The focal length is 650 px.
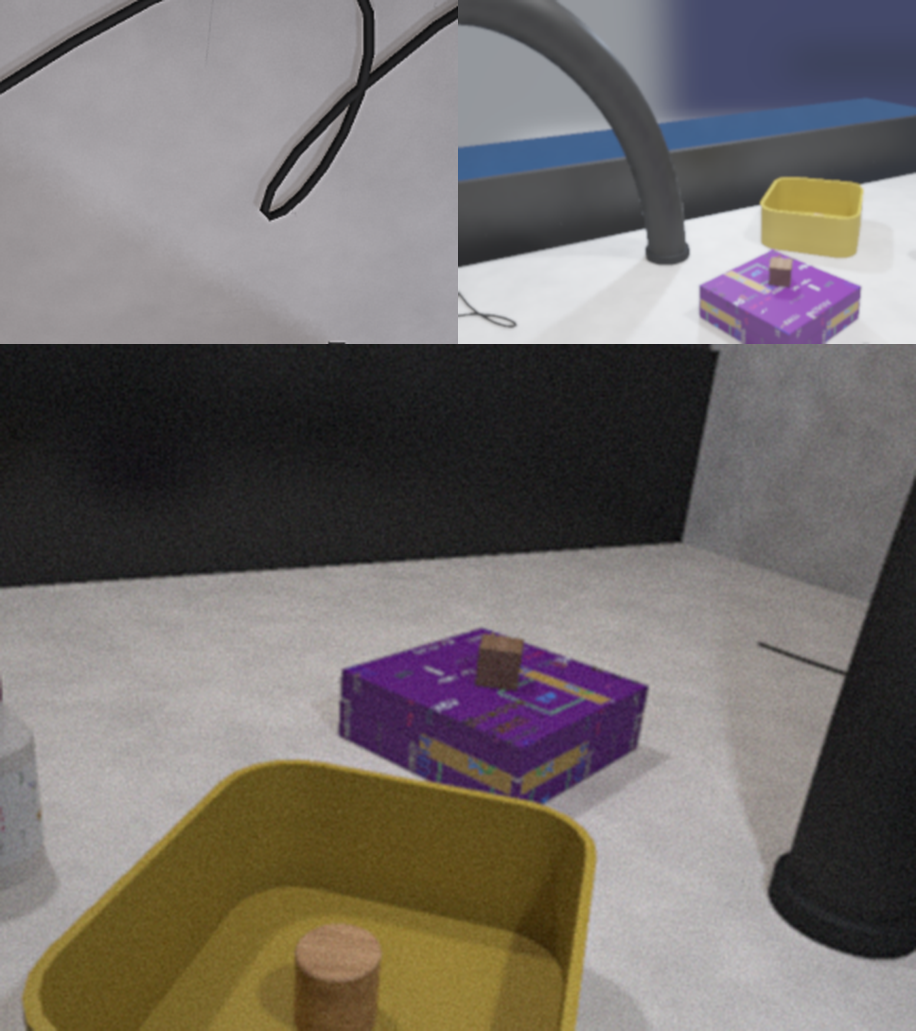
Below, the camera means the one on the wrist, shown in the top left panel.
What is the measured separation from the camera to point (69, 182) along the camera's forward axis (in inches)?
12.34

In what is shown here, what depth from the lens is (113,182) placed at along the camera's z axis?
0.315m

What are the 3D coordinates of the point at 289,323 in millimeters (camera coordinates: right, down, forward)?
(33, 84, 360)

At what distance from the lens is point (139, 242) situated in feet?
1.086

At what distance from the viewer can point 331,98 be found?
0.994ft

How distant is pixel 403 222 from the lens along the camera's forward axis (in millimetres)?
335

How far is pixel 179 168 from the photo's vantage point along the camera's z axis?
12.36 inches

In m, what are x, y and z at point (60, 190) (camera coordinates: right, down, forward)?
(-0.083, 0.009, 0.315)

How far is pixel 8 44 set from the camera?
282 millimetres

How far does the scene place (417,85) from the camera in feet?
0.993

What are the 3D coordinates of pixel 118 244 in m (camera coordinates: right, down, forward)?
(-0.057, 0.037, 0.331)

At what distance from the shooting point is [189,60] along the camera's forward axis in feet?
0.953
